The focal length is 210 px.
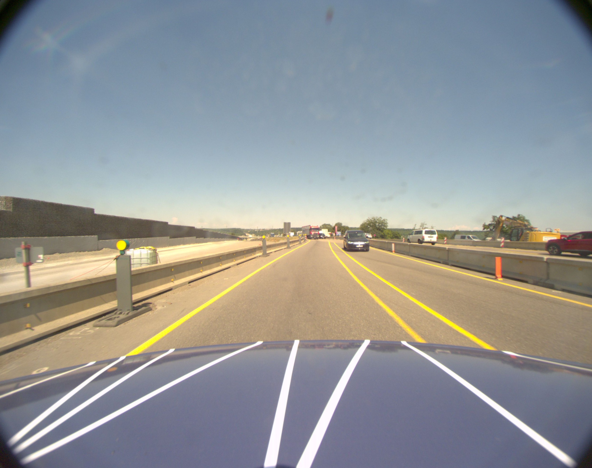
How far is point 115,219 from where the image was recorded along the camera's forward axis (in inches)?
1043

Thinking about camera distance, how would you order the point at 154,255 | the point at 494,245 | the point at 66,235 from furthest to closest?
1. the point at 494,245
2. the point at 66,235
3. the point at 154,255

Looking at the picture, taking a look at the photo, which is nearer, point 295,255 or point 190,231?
point 295,255

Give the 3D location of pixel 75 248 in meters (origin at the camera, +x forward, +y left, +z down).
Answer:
(20.27, 21.61, 1.23)

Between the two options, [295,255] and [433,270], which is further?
[295,255]

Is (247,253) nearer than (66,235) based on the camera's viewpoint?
Yes

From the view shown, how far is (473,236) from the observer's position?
45.3 metres

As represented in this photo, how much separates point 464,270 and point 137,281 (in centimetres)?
1129

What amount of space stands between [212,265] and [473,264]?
33.4 ft

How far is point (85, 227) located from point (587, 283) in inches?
1321

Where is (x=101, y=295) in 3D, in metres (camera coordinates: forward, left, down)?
(4.11, 3.88, 1.17)

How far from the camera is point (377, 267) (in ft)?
32.2

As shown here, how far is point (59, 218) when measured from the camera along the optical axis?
1892cm

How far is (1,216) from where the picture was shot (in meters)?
14.5

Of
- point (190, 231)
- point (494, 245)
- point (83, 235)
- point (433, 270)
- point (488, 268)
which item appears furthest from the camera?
point (190, 231)

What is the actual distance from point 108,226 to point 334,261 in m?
28.4

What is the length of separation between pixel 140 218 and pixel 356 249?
3265 centimetres

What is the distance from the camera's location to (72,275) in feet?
33.6

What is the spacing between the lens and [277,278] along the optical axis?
26.0 feet

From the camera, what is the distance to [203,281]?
302 inches

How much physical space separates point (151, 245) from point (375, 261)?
1464 inches

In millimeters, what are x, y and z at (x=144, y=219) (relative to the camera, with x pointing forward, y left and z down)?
(33295, 24464, -2649)

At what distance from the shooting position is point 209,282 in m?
7.42
